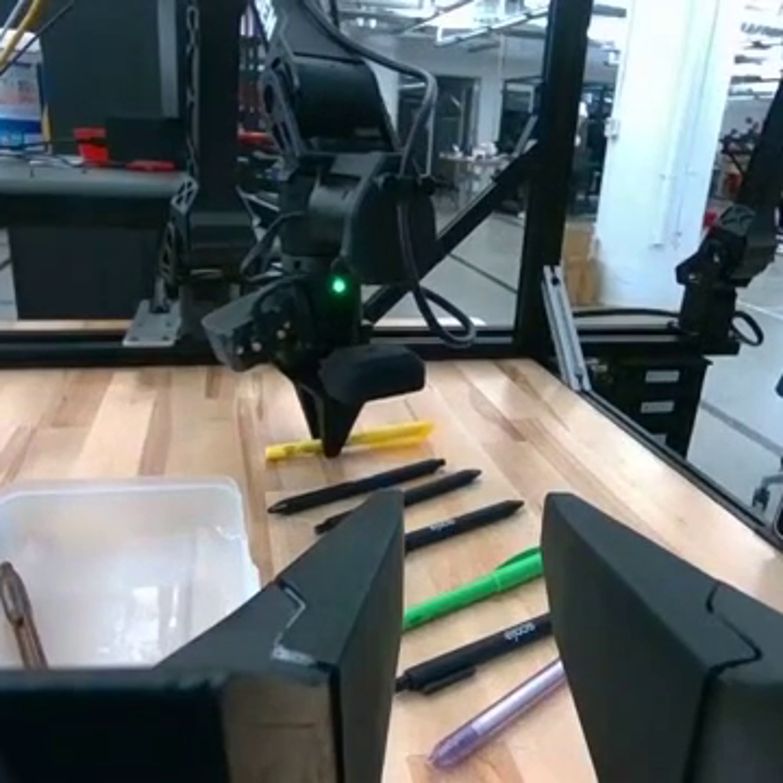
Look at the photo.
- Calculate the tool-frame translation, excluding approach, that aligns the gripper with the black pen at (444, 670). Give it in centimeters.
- 1 cm right; 19 cm down
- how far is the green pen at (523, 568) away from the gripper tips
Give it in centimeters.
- Around 33 cm
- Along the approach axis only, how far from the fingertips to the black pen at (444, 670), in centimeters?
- Around 18 cm
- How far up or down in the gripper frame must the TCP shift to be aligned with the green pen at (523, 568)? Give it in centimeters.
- 19 cm down
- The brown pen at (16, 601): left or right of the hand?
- Left
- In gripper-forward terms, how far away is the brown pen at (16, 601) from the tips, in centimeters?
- Around 20 cm
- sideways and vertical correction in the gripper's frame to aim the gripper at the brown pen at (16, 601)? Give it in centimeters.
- 21 cm left; 16 cm down
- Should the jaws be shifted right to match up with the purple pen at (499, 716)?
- Yes
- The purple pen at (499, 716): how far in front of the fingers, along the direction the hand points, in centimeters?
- Around 15 cm
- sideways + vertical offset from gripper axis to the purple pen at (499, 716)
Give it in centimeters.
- 3 cm right; 19 cm down
